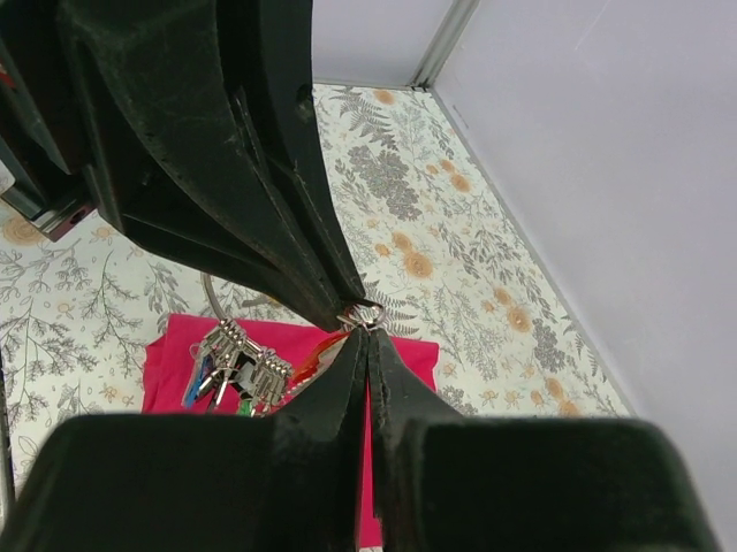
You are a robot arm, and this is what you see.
What is the depth value of the spot at pixel (215, 41)? Reply in plain English.
Answer: I'd estimate 0.080 meters.
How far is the spot at pixel (19, 166) from me, looking through this camera? Reply in plain English.
Answer: About 0.109 meters.
So how far is the spot at pixel (524, 220) from the spot at pixel (681, 409)? Reply in plain English.
Answer: 0.372 meters or so.
Please tell me whether the spot at pixel (524, 220) or the spot at pixel (681, 409) is farther from the camera. Reply in plain English.
Answer: I think the spot at pixel (524, 220).
I want to know how far the spot at pixel (423, 85) is from the camera. Reply in plain English.
Answer: I'd say 0.925 meters.
Where along the depth axis is the spot at pixel (453, 38), counting from the camera? Reply in plain English.
Answer: Somewhere near 0.845 meters.
How far does the camera sit from the spot at pixel (202, 429)? Reply in plain English.
Answer: Close to 0.034 meters.
